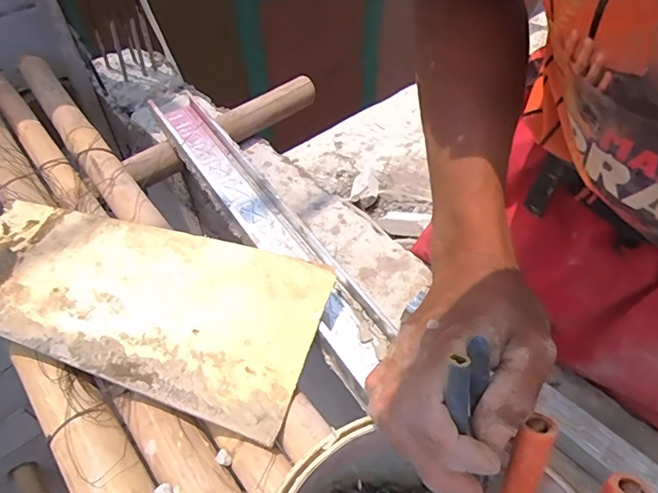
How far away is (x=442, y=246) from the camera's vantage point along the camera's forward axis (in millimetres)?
295

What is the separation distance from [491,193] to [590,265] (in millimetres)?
229

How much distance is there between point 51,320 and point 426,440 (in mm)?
390

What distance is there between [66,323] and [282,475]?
25.3 centimetres

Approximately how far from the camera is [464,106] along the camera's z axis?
1.003ft

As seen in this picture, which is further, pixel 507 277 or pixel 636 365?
pixel 636 365

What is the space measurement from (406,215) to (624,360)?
1.096 m

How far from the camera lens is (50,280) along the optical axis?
453 mm

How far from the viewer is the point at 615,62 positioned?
0.212 metres

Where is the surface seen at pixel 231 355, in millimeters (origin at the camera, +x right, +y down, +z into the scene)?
(-100, 111, 462)

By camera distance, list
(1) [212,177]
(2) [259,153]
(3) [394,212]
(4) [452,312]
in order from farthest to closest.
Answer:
1. (3) [394,212]
2. (2) [259,153]
3. (1) [212,177]
4. (4) [452,312]

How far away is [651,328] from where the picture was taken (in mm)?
436

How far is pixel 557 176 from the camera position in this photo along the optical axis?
0.447 metres

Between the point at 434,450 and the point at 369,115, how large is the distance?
1873 mm

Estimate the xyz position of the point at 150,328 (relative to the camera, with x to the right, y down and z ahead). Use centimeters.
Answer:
(-18.3, 8.4, 45.4)

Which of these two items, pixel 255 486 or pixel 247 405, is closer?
pixel 255 486

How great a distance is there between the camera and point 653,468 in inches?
18.60

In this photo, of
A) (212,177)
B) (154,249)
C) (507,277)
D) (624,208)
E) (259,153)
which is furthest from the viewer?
(259,153)

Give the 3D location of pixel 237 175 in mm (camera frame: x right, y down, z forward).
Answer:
(-146, -113, 719)

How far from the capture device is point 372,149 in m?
1.800

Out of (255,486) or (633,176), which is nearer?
(633,176)

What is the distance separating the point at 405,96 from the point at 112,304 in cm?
185.0

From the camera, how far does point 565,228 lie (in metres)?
0.459
